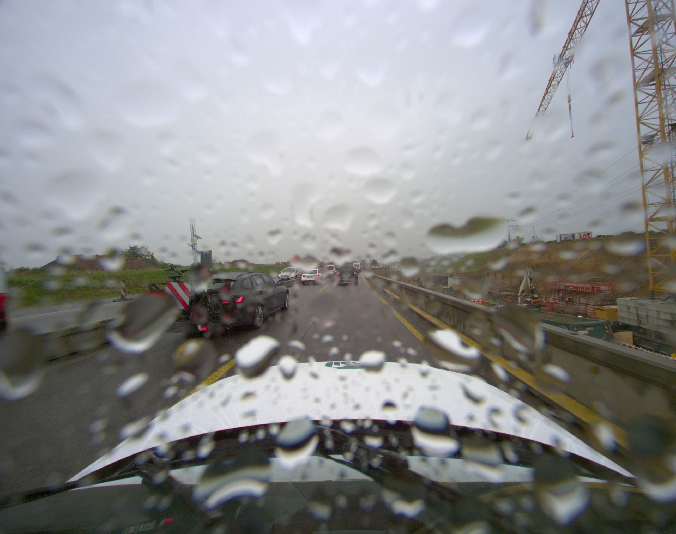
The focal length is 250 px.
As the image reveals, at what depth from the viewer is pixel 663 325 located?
55.8 feet

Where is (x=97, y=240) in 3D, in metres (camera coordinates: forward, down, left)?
(4.15, -0.40, 4.02)

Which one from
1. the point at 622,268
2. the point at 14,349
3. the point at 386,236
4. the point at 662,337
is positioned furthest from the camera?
the point at 622,268

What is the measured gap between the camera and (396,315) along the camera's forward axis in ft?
24.7

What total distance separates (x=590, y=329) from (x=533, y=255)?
72.9 m

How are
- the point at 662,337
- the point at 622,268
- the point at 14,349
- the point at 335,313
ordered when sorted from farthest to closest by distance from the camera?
1. the point at 622,268
2. the point at 662,337
3. the point at 335,313
4. the point at 14,349

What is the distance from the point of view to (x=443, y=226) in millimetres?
13030

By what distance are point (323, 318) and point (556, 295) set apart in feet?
171

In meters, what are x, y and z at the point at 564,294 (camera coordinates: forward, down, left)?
(41.22, 4.61, -36.20)

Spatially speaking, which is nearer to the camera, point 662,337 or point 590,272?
point 662,337

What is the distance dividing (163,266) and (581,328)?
2289 cm

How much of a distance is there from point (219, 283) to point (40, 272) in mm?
3787

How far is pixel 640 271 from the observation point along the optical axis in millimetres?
49976

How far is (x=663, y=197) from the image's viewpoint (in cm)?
1753

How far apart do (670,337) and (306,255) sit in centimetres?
2725

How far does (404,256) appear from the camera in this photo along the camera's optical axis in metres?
14.2

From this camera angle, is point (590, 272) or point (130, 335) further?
point (590, 272)

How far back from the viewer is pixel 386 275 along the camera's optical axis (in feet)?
47.0

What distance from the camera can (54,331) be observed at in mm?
4536

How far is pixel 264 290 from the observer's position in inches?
274

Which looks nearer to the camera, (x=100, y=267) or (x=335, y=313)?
(x=100, y=267)

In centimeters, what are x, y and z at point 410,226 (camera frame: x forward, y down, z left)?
(1398, -214, -375)

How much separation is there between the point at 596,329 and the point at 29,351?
1000 inches
